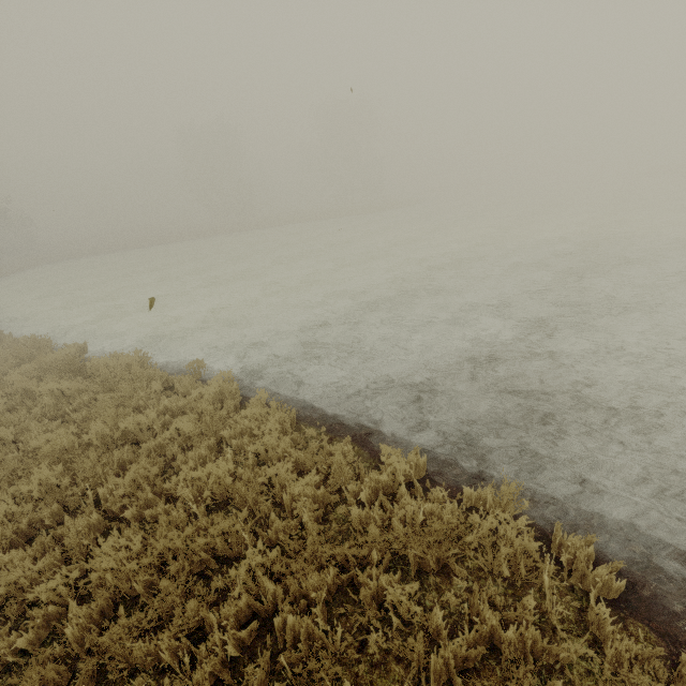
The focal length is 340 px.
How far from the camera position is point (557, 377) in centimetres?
654

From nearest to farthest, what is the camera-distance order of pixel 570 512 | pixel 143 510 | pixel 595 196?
1. pixel 570 512
2. pixel 143 510
3. pixel 595 196

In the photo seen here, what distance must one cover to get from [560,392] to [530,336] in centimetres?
244

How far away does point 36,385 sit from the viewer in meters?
7.68

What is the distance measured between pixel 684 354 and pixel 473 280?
6938mm

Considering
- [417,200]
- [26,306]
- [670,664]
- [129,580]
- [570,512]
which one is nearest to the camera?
[670,664]

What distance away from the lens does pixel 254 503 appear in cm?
447

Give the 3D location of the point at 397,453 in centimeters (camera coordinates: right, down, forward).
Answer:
(69, 141, 436)

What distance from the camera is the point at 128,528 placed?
403cm

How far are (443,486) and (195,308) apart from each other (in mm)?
13471

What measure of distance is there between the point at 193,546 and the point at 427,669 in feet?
7.89

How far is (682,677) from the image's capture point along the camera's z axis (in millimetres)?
2471

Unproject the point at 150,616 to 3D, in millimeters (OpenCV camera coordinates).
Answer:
(-1792, 2551, 3195)

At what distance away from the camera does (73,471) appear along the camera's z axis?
16.8ft

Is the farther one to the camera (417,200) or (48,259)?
(417,200)

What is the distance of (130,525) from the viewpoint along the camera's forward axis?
4516mm

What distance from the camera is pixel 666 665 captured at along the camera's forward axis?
269 centimetres

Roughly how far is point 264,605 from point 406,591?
1458mm

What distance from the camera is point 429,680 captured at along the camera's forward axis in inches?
109

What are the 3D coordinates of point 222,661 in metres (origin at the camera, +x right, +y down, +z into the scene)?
(-1.02, 2.70, 2.91)

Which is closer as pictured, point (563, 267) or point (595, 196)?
point (563, 267)

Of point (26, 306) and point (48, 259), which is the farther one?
point (48, 259)
